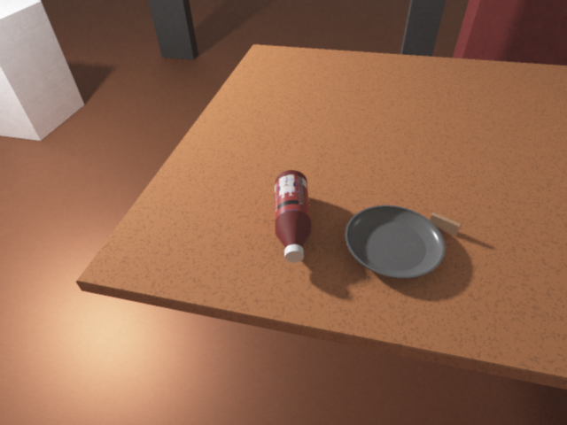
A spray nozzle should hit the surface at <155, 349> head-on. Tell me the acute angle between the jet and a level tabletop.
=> approx. 90 degrees
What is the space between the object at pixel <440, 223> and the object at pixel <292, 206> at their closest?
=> approx. 21.7 centimetres
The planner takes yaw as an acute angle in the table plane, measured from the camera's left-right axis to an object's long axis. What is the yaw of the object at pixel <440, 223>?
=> approx. 38 degrees
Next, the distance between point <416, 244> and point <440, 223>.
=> approx. 6.5 centimetres
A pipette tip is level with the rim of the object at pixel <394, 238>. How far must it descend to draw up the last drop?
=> approx. 1.7 centimetres
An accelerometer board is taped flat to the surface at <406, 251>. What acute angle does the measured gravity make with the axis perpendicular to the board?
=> approx. 0 degrees
